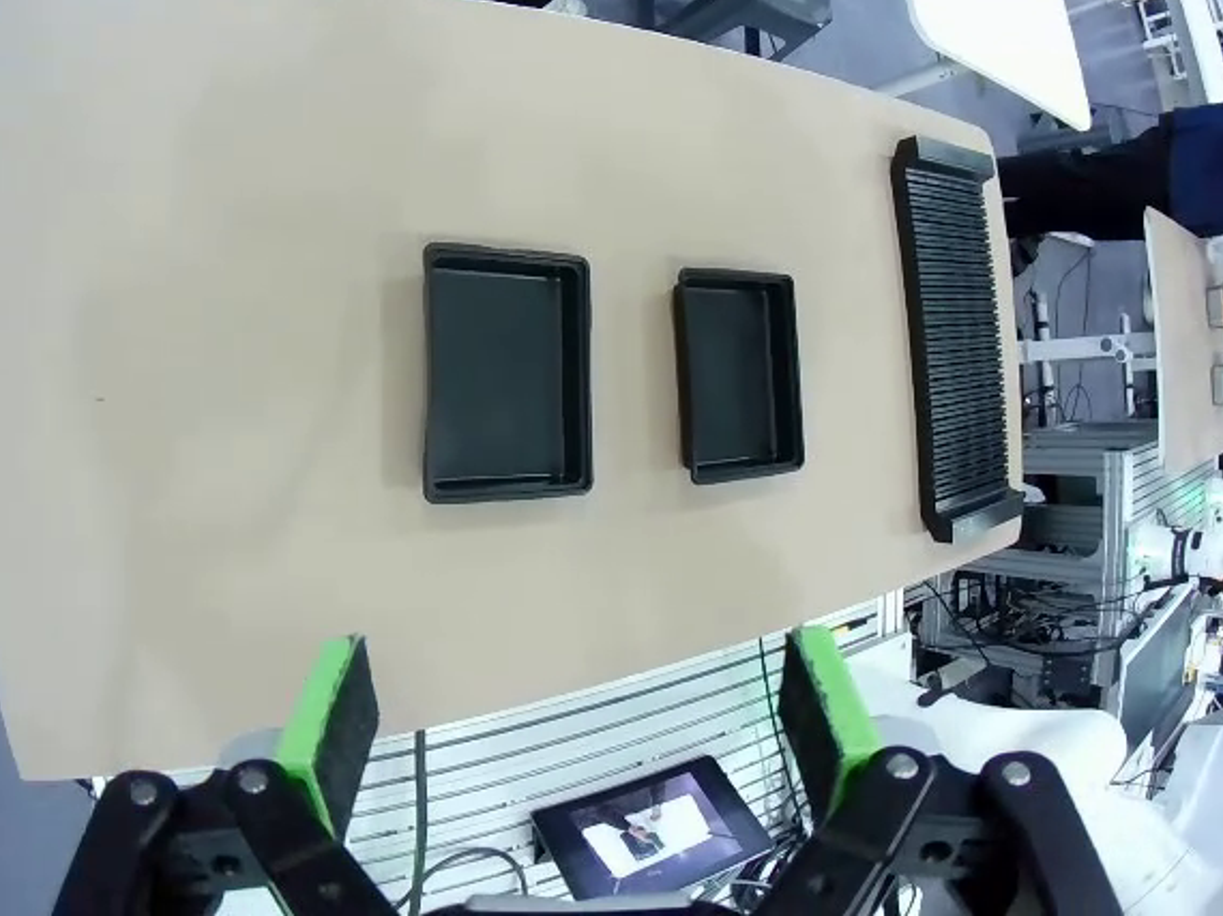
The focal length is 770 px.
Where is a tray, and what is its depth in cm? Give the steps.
Position in the image: (507, 314)
Endpoints: (507, 252), (507, 498)
Apparent size = 498 - 252 = 246 px
True size ~ 18.8 cm
Depth = focal length * true size / apparent size = 770 * 18.8 / 246 = 58.8 cm
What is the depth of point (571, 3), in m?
1.598
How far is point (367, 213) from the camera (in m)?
0.553
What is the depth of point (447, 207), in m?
0.584
